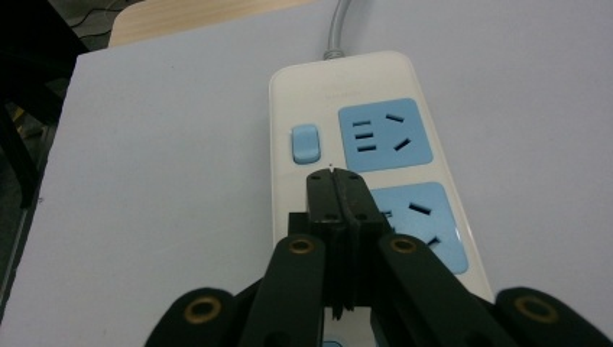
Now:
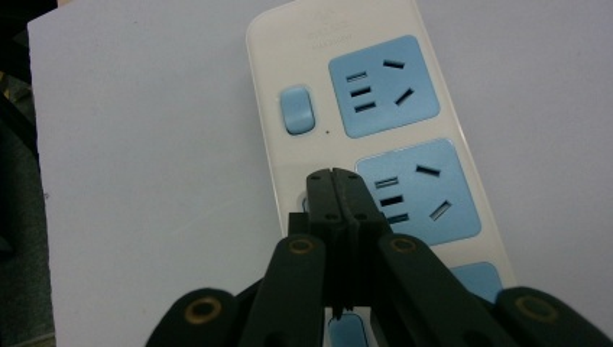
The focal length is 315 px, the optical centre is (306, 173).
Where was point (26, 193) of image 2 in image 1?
out of view
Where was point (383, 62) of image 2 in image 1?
[386, 116]
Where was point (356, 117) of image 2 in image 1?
[357, 156]
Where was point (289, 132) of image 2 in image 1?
[296, 161]
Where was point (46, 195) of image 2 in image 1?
[41, 200]
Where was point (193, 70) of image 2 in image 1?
[214, 109]
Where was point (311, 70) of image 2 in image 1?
[323, 114]
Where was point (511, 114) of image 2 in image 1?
[496, 181]
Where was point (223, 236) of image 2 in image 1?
[209, 260]
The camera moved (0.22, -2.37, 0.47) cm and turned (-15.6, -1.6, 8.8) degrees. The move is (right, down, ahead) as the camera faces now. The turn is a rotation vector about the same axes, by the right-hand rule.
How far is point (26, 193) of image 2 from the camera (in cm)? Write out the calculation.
In image 1: out of view, so can't triangulate
Depth ≈ 101.9 cm
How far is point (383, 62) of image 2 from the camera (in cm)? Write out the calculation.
In image 1: (386, 116)
Lens distortion: small
Corrected for the turn = (386, 116) rotated by (15.6, 1.6, -8.8) degrees = (386, 6)
Parallax in y = 6 - 62 = -56 px
Pixels from centre = 6 - 173 = -167 px
Depth = (focal length · move down - pixels from centre · move ahead) / parallax = (315 · (-2.37) - (-167) · 0.47) / (-56) = (-746.55 - (-78.49)) / (-56) = -668.06 / (-56) = 11.9 cm
